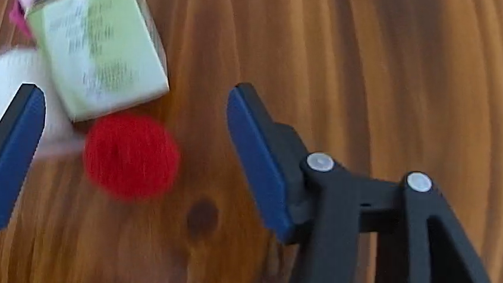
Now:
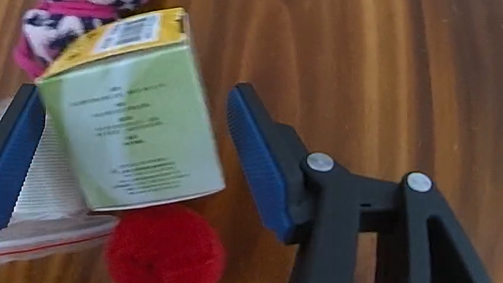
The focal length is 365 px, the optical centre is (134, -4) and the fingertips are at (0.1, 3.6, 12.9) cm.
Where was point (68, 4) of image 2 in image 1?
out of view
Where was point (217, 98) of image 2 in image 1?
[168, 36]
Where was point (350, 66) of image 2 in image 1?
[277, 5]
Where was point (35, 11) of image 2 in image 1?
out of view
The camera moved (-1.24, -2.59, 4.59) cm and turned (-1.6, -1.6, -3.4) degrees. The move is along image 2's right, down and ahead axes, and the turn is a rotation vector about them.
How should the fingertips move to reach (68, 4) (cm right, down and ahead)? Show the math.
Same point in image 1: out of view, so can't triangulate
Estimated depth: about 14.8 cm
Right of the camera = (x - centre x) * depth / focal length = (68 - 134) * 14.8 / 365 = -2.7 cm
Down from the camera = (y - centre y) * depth / focal length = (4 - (-4)) * 14.8 / 365 = 0.3 cm
Offset = (right, down, depth) - fingertips = (-2.7, 0.3, 14.8) - (0.1, 3.6, 12.9) = (-2.8, -3.3, 1.9) cm
Between the fingers? no
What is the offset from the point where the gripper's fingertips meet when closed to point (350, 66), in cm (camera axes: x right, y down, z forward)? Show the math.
Same point in image 1: (277, 5)
Lens distortion: too large to triangulate
Estimated depth: about 13.5 cm
Right of the camera: about 9.3 cm
Down from the camera: about 3.0 cm
Offset = (right, down, depth) - fingertips = (9.3, 3.0, 13.5) - (0.1, 3.6, 12.9) = (9.2, -0.6, 0.6) cm
Between the fingers? no
